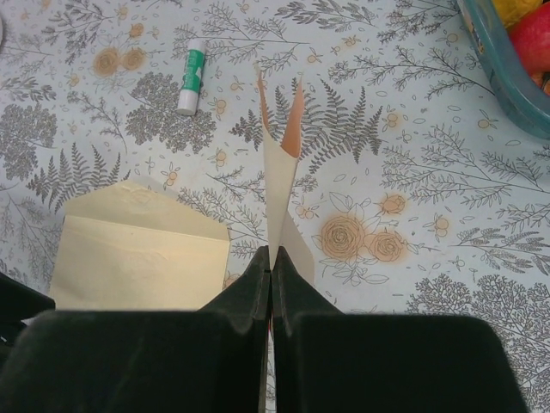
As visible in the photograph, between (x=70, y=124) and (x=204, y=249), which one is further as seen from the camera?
(x=70, y=124)

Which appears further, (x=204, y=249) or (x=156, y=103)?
(x=156, y=103)

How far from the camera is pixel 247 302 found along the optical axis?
0.09m

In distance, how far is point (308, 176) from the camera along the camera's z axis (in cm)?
33.6

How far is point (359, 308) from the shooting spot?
306mm

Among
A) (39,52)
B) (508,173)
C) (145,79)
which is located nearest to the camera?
(508,173)

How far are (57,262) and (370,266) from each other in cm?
36.3

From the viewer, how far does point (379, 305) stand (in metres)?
0.30

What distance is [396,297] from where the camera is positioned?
0.981 feet

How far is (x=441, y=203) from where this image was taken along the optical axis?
0.985 feet

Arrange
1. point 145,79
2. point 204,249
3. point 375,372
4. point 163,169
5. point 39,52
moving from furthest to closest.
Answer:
point 39,52
point 145,79
point 163,169
point 204,249
point 375,372

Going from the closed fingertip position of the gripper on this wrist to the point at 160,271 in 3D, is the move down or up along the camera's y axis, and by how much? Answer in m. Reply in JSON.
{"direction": "down", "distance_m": 0.047}

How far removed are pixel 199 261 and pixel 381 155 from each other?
0.691 ft

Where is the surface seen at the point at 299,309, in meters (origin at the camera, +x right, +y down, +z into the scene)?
(0.006, 0.024, 0.082)

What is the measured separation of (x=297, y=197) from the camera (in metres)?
0.34

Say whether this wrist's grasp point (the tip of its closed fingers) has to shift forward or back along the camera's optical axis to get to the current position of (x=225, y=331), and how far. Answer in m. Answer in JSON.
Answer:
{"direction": "back", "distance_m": 0.113}

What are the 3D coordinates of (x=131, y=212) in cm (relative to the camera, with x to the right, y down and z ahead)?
(-16.4, 0.2, 38.4)

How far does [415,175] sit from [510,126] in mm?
90

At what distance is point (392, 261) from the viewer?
30.4 centimetres

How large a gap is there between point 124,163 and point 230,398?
401 millimetres

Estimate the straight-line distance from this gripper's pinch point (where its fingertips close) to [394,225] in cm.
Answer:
19.3

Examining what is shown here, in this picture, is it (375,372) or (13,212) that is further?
(13,212)

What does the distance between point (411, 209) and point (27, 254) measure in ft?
1.48

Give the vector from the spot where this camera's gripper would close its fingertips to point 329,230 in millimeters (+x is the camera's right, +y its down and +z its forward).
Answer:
(53, 0, 174)

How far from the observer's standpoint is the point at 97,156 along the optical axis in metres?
0.41

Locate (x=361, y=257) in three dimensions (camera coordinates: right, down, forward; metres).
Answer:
(0.079, 0.044, 0.312)

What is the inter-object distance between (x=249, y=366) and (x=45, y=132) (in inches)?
19.84
